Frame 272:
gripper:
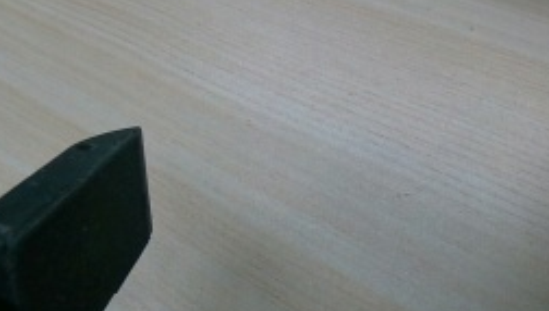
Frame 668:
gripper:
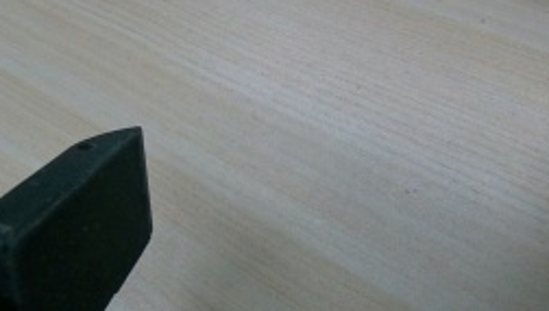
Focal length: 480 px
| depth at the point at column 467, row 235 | 0.11m. |
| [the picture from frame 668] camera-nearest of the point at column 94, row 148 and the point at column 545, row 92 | The point at column 94, row 148. |
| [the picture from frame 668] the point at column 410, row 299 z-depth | 0.10m. |
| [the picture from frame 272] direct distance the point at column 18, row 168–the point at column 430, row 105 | 0.12m. |
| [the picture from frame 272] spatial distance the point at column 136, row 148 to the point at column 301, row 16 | 0.09m. |
